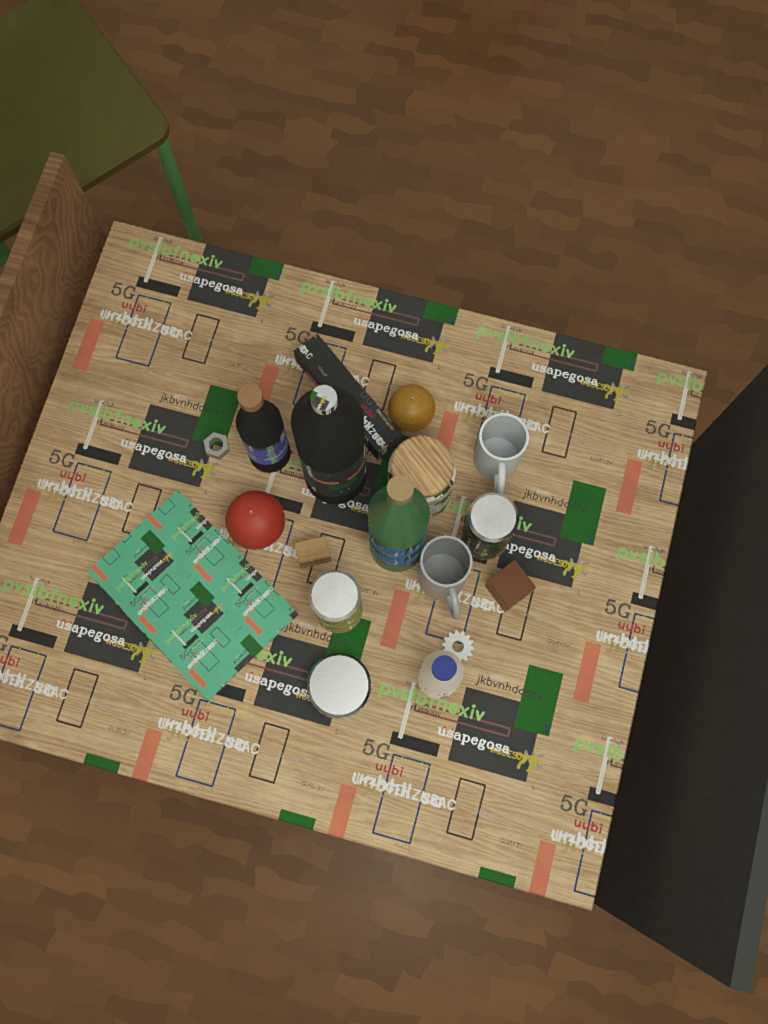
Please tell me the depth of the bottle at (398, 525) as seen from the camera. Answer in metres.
1.23 meters.
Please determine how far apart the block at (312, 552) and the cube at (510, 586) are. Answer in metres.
0.27 meters.
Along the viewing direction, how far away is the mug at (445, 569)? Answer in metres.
1.44 meters.
